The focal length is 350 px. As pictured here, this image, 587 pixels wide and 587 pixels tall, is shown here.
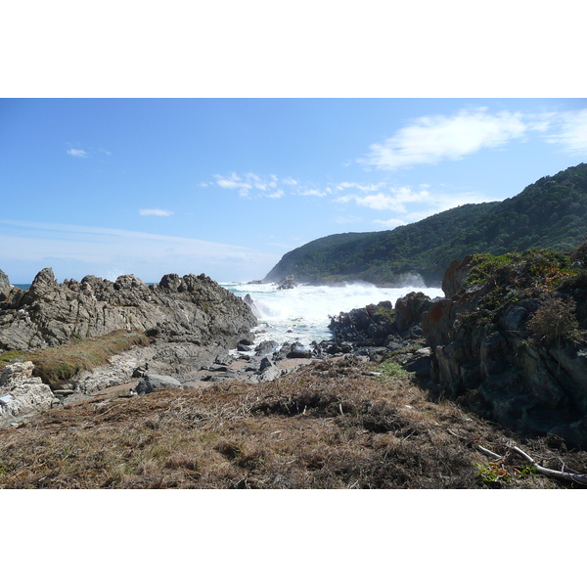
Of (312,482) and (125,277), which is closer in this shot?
(312,482)

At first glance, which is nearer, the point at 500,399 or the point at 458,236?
the point at 500,399

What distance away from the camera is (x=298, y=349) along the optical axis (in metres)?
18.2

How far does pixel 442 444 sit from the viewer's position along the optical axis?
4.79 metres

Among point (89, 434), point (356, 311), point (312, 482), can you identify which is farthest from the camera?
point (356, 311)

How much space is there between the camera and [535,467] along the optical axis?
4250 mm

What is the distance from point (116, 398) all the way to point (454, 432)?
27.1ft

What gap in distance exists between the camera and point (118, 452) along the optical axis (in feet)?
16.2

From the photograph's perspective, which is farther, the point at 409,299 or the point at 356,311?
the point at 356,311

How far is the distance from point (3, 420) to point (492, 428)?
36.2ft

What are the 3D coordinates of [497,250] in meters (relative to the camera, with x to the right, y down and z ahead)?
(25.73, -5.37, 43.78)

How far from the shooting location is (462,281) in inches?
488

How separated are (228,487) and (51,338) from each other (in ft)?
44.7

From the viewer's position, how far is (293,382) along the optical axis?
28.1 feet

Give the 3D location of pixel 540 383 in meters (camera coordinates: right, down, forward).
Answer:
(4.13, 1.51, 5.80)

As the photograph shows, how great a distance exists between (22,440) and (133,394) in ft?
13.8

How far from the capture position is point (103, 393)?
11.2m

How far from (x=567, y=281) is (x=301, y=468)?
19.8 feet

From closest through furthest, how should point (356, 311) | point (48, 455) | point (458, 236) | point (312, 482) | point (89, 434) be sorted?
point (312, 482) < point (48, 455) < point (89, 434) < point (356, 311) < point (458, 236)

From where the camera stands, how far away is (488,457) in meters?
4.57

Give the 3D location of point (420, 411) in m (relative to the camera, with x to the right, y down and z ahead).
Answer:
(2.48, 2.31, 6.80)

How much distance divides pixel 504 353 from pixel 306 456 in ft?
15.7

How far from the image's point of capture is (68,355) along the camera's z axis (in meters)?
12.7
